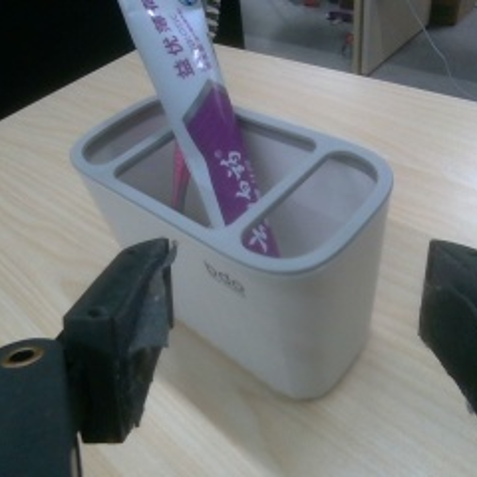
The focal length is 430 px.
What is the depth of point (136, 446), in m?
0.222
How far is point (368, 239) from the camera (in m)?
0.162
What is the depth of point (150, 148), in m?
0.207
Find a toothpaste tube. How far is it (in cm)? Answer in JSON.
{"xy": [165, 22], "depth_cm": 18.6}
